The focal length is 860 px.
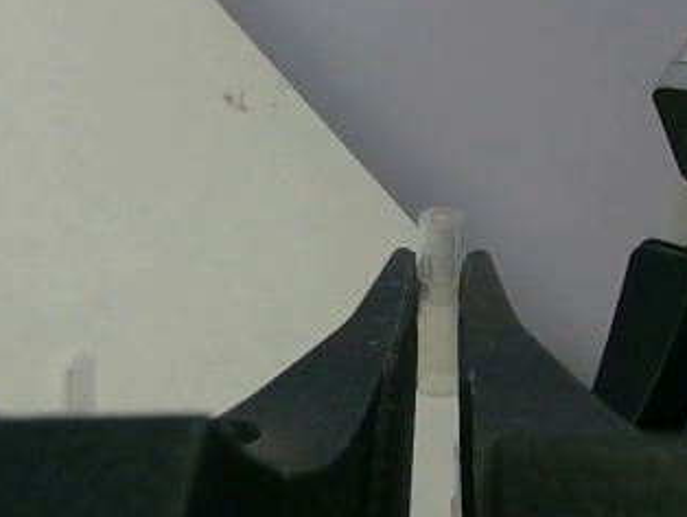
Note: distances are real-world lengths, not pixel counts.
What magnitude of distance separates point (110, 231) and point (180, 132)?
14.2 centimetres

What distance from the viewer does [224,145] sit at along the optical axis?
72.8 centimetres

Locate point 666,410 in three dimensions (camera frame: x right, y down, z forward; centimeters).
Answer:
(8.9, 4.2, 23.0)

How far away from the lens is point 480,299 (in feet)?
0.391

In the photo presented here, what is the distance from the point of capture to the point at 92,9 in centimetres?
74.8

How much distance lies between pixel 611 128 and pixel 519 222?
0.131m

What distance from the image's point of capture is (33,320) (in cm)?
51.2

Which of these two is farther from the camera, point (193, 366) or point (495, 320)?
point (193, 366)

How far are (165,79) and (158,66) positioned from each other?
0.017 m

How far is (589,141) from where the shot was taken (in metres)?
0.763

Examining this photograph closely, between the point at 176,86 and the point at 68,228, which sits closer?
the point at 68,228

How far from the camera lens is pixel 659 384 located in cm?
22.5

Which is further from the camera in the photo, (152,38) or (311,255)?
(152,38)

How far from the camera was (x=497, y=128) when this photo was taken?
0.808 m

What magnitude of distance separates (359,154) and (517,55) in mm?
200

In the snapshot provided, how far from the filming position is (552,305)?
0.822m

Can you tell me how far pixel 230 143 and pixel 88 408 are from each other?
0.991ft

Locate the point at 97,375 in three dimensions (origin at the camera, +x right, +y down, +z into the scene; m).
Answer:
(-0.135, 0.064, 0.512)

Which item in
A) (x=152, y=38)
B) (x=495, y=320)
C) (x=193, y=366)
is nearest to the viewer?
(x=495, y=320)

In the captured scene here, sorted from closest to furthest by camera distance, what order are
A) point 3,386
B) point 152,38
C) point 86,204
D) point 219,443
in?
1. point 219,443
2. point 3,386
3. point 86,204
4. point 152,38

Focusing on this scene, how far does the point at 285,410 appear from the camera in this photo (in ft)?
0.265

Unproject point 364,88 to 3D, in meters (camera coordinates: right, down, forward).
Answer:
(0.022, -0.174, 0.873)

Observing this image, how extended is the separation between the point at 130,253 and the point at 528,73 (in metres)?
0.402
